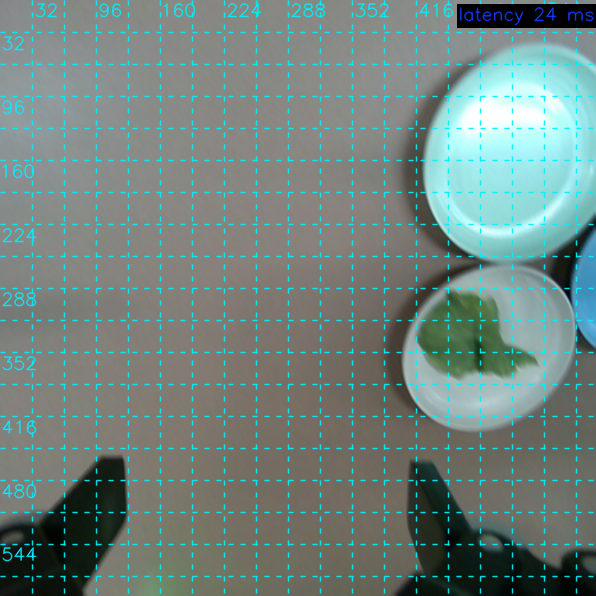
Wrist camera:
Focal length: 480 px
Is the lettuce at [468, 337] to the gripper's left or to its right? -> Right!
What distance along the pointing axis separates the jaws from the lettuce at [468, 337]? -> About 0.353m.
